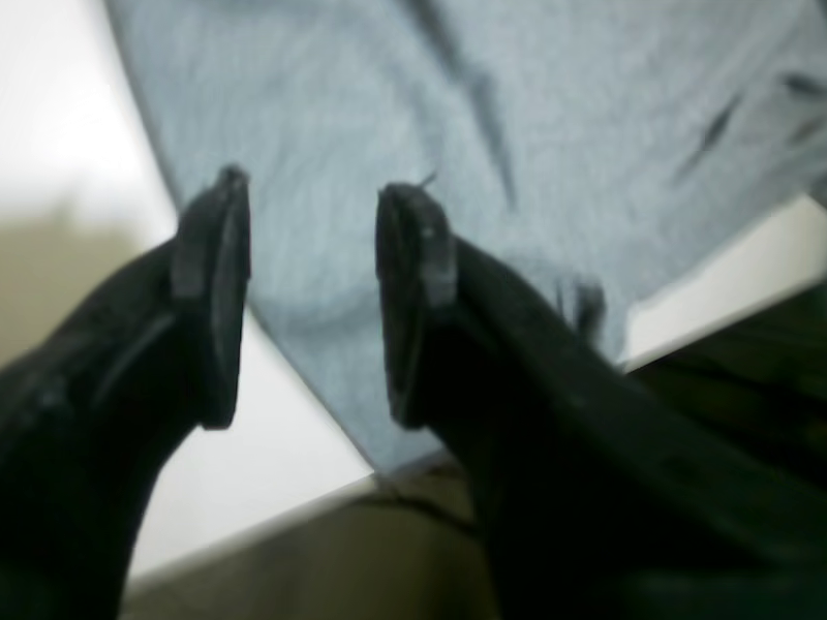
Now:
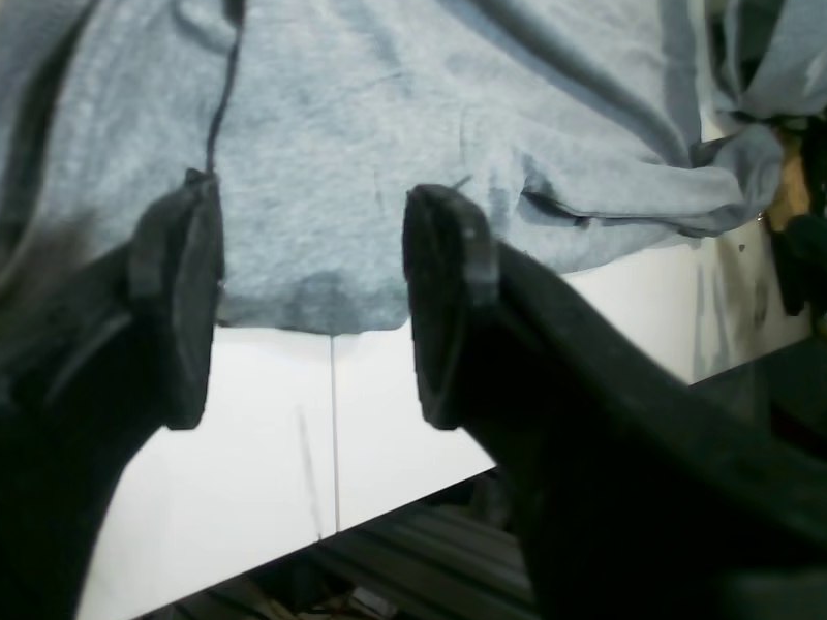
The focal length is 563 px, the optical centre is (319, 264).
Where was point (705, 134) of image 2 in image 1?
out of view
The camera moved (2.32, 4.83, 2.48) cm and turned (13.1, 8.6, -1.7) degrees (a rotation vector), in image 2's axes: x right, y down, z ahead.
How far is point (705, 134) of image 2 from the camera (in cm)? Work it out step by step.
Same point in image 1: out of view, so can't triangulate
Depth: about 55.7 cm
